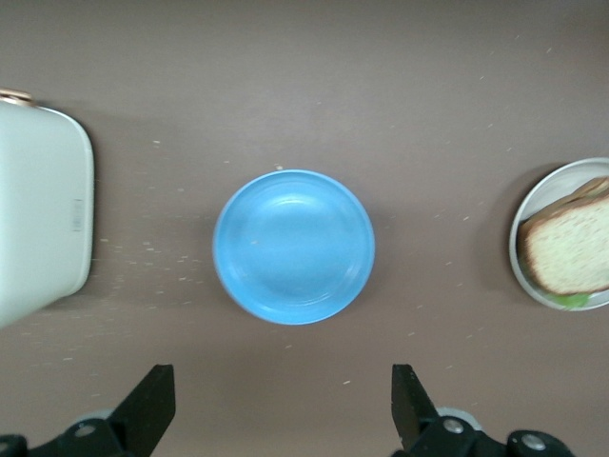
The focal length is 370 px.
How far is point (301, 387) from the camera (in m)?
0.520
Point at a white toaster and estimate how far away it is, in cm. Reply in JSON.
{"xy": [45, 147], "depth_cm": 36.3}
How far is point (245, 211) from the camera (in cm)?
46.1
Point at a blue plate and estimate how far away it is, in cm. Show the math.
Position in the image: (295, 235)
Edges: (213, 247), (374, 247)
Apparent size = 374 - 213 = 161 px
True size ≈ 19.9 cm
Distance from the camera = focal length × true size / apparent size = 370 × 19.9 / 161 = 45.7 cm
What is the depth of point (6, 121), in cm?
32.4
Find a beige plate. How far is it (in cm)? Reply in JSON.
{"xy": [574, 175], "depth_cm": 46.7}
